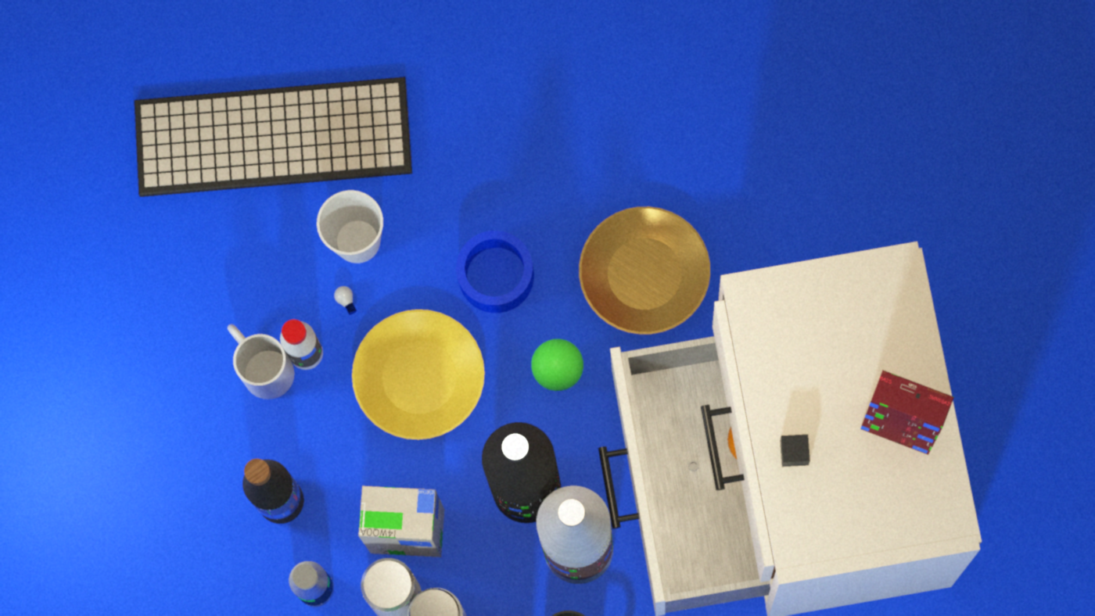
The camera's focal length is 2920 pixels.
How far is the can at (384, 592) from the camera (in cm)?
358.1
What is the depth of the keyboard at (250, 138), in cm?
381.8
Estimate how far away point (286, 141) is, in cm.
381.4
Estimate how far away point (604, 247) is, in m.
3.771
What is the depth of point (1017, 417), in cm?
371.3
